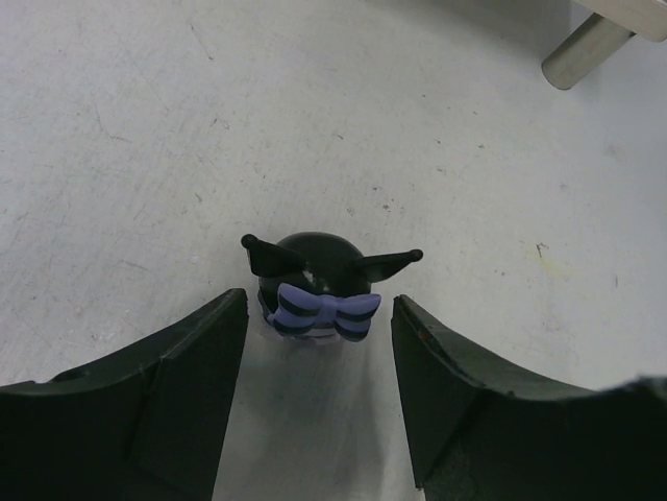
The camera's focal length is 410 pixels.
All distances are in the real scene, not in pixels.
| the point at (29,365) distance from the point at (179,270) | 56 millimetres |
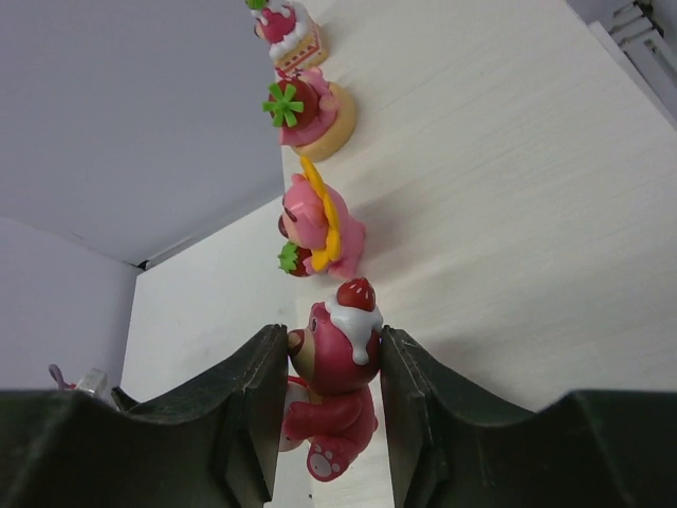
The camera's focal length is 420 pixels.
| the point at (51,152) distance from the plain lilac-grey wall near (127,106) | 207 millimetres |
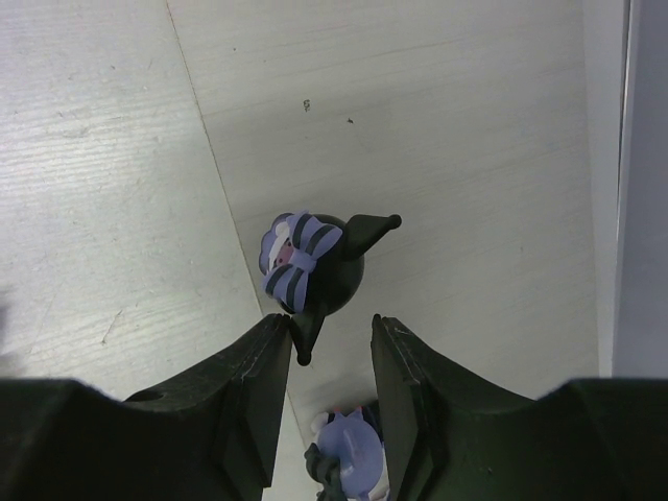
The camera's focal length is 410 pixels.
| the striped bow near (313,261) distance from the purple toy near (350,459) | 100 millimetres |
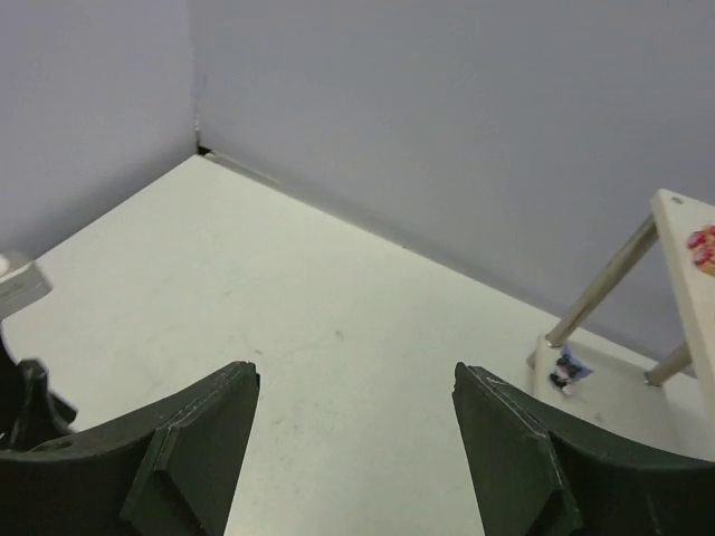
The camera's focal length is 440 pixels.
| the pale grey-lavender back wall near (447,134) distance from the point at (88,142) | 631 millimetres |
